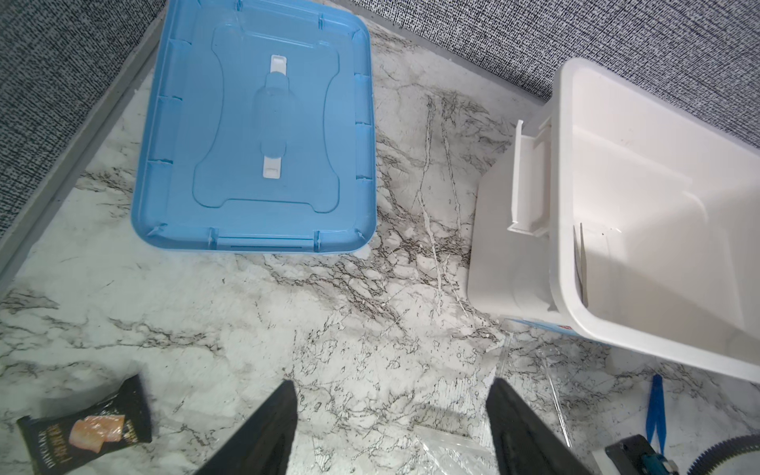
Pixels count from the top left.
Direction to move the gripper sideways, away from the blue lid: right.
As seen in the photo, from the white bin located at [613, 165] the gripper is off to the left.
With the blue lid as the reference, the dark snack packet lies to the left in the picture.
Looking at the image, the dark snack packet is positioned relative to the blue lid in this vertical direction: down.
In image terms, the vertical direction the white bin located at [613, 165] must move to reach the dark snack packet is down.
the depth move for the dark snack packet to reach the white bin located at [613, 165], relative to the camera, is farther
